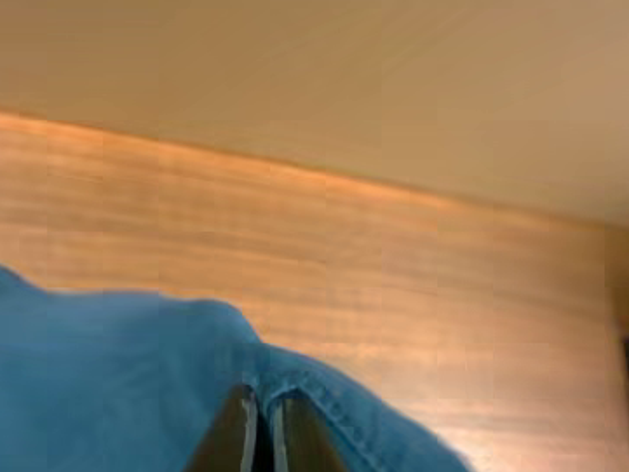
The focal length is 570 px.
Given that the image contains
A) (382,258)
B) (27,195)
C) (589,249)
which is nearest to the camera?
(27,195)

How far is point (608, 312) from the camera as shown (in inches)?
24.93

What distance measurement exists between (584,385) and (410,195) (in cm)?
24.7

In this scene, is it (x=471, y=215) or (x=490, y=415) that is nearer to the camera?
(x=490, y=415)

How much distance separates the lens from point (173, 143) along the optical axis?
483 millimetres

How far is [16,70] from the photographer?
38.8 cm

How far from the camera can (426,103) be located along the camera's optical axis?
0.459m

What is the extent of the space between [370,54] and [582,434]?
0.397 meters

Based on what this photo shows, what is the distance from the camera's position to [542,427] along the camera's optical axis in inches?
20.67

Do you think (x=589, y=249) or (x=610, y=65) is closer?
(x=610, y=65)

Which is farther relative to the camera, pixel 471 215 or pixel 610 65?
pixel 471 215

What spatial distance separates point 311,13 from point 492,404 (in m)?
0.364

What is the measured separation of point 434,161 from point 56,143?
33.7 cm

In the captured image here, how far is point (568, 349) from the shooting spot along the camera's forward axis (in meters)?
0.583

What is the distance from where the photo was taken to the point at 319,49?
395 mm

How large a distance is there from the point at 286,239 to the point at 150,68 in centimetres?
18.2

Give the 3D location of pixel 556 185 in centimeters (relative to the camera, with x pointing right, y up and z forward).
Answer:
(24.9, 5.3, 60.2)

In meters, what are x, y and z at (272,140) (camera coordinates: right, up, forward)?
(-0.038, 0.084, 0.493)

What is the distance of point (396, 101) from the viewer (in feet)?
1.496

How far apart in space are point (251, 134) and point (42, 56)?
17.6 centimetres

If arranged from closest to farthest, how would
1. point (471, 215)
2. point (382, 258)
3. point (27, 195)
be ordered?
point (27, 195) → point (382, 258) → point (471, 215)

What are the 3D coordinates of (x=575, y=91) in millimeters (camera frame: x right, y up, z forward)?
(206, 115, 458)

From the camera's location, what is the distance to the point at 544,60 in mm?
420
